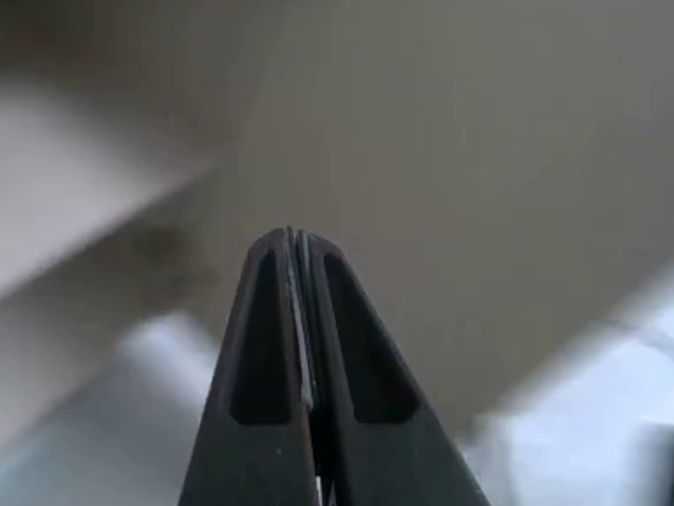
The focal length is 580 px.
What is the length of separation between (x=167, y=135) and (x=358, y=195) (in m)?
0.245

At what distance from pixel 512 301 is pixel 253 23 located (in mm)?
371

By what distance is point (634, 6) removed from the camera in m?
0.445

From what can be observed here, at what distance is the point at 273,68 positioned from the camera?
1.851 feet

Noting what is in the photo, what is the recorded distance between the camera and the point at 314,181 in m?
0.616

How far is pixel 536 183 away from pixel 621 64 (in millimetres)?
111

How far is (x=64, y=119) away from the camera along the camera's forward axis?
61.7 centimetres

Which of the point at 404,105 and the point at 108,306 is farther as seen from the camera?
the point at 108,306

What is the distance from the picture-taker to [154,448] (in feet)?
2.717

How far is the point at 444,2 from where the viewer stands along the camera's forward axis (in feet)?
1.588

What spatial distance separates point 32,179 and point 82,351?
0.957 ft

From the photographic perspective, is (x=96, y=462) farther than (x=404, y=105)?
Yes

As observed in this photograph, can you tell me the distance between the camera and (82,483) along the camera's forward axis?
74.7cm

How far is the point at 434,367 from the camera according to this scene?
2.257ft

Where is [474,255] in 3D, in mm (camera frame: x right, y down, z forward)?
(134, 3, 594)

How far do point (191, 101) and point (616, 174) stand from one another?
1.379 feet

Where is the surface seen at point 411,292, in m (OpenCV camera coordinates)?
(0.079, 0.044, 0.650)

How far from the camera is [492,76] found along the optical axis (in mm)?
502

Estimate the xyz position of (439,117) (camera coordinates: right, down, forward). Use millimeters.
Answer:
(89, -120, 535)

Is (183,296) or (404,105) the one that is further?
(183,296)

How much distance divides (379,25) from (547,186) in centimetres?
20.1
